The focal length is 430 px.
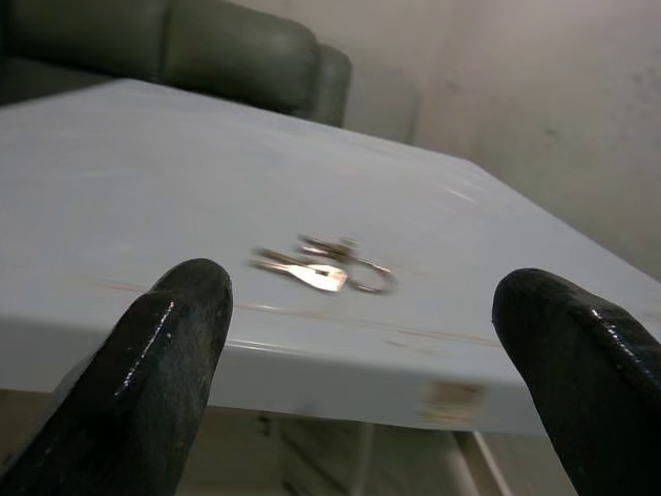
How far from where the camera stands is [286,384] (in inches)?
8.09

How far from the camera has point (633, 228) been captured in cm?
83.1

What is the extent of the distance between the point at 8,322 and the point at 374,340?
0.176m

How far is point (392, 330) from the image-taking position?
259 mm

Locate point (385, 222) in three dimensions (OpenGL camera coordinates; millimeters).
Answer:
(59, 27, -454)

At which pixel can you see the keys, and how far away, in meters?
(324, 271), 0.307 meters

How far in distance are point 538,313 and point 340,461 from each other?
1013 millimetres

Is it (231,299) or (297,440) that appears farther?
(297,440)

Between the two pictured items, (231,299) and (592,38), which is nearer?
(231,299)

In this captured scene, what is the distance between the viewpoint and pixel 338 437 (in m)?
1.040

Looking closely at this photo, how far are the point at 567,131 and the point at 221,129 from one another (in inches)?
30.76

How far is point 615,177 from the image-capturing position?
862 millimetres

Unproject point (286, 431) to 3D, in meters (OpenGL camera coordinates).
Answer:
(-0.102, -0.435, -1.014)

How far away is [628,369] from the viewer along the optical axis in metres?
0.062

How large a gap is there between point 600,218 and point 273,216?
787 mm

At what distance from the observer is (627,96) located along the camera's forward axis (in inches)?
33.91

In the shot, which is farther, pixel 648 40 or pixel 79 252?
pixel 648 40

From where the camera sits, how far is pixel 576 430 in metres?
0.073
